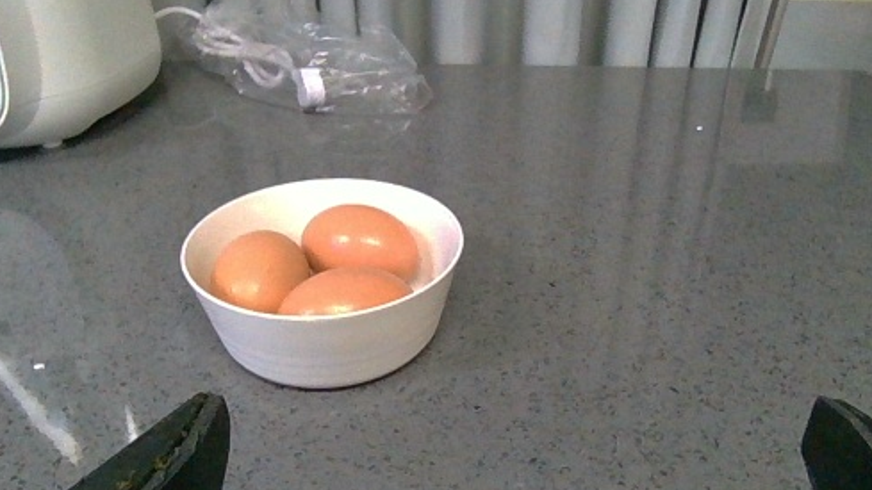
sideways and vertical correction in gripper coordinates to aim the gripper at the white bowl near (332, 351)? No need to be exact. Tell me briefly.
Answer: Shift 52 mm left and 96 mm down.
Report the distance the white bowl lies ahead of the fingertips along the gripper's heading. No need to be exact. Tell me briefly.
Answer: I'd say 139 mm.
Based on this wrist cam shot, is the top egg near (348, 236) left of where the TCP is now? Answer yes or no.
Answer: Yes
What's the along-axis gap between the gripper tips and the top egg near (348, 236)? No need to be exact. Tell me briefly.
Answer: 212 mm forward.
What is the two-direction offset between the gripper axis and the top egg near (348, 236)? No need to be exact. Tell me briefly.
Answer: You'd move 54 mm left and 85 mm down.
